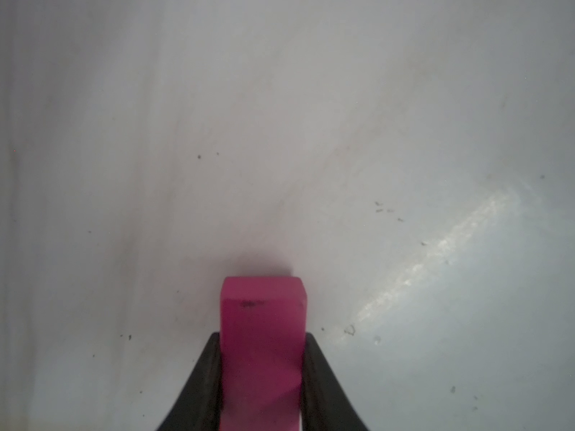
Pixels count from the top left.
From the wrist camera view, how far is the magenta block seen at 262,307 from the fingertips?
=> 28mm
